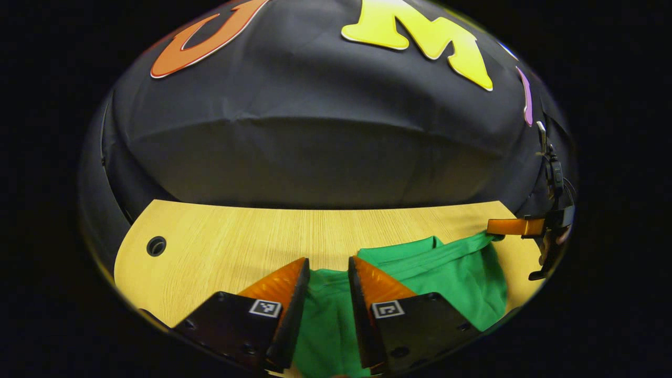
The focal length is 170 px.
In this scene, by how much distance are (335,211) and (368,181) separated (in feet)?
0.28

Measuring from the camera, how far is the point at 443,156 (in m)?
0.26

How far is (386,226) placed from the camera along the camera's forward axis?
0.27 m

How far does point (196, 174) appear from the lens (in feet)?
0.74

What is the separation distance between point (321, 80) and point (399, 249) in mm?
290

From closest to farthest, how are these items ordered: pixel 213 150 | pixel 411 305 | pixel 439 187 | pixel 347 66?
pixel 411 305, pixel 347 66, pixel 213 150, pixel 439 187

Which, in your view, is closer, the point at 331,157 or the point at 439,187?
the point at 331,157

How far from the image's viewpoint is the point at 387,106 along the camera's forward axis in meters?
0.20

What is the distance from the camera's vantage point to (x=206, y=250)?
0.583 ft

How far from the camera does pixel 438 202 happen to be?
1.101 feet

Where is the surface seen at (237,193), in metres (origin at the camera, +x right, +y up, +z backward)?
(-0.175, -0.003, -0.264)

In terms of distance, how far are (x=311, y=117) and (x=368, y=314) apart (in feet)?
0.79

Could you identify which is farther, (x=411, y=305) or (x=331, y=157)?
(x=331, y=157)

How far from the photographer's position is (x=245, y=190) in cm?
26.2

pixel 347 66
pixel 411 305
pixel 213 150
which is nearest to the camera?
pixel 411 305

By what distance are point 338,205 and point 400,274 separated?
0.567 feet

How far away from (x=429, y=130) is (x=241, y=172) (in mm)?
317

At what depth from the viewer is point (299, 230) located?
24.6 centimetres

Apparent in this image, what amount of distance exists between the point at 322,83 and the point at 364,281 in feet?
0.83

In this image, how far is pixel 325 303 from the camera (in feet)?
0.49

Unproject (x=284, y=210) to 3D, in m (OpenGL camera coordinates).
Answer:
(-0.088, -0.037, -0.282)

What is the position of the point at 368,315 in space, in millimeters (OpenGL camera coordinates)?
(18, -74, -65)
